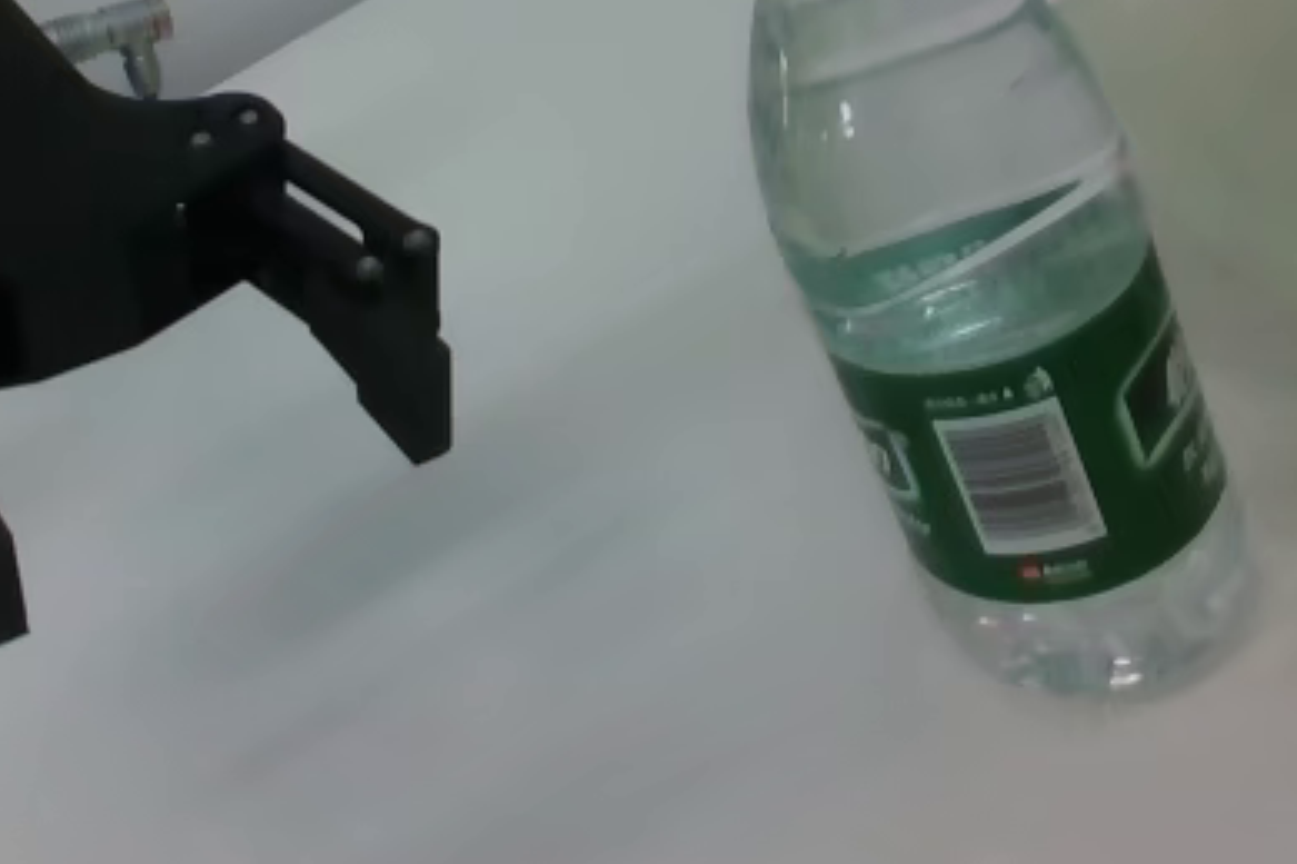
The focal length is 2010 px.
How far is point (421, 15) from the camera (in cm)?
82.7
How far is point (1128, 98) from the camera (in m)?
0.475
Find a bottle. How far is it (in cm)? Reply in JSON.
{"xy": [955, 211], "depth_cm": 32.6}
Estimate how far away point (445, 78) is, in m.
0.759
